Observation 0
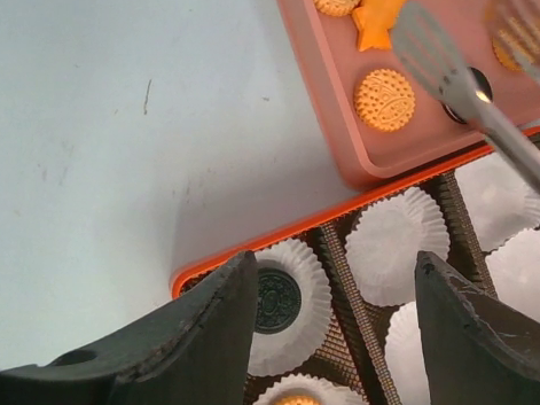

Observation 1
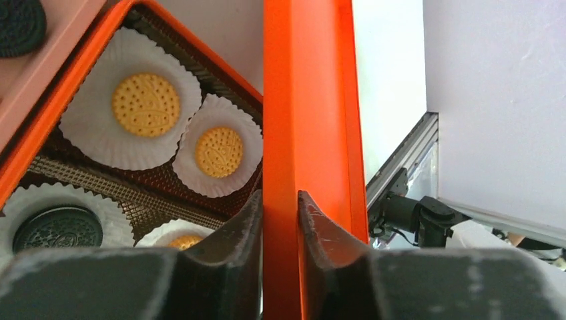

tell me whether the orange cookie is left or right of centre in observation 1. Left
